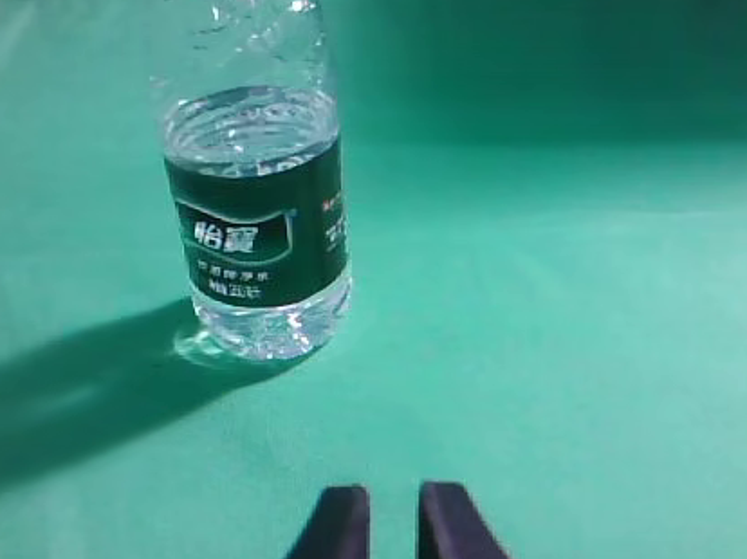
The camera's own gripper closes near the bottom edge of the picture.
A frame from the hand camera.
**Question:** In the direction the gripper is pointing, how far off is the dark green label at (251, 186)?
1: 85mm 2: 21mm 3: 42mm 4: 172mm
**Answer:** 4: 172mm

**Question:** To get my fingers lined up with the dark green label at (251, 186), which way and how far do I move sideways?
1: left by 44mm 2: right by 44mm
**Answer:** 1: left by 44mm

